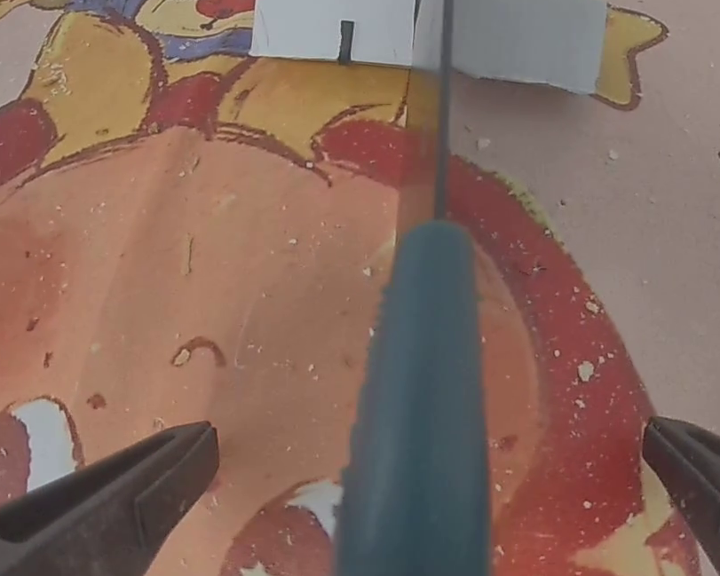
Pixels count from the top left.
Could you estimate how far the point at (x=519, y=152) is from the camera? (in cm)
around 13 cm
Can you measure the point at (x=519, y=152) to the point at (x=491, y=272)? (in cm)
around 4 cm
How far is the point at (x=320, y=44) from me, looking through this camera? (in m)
around 0.14 m
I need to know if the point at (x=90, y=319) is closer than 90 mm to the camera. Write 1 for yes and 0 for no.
0
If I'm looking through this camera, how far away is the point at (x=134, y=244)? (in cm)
around 13 cm
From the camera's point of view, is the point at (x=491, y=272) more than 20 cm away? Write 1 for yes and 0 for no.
0
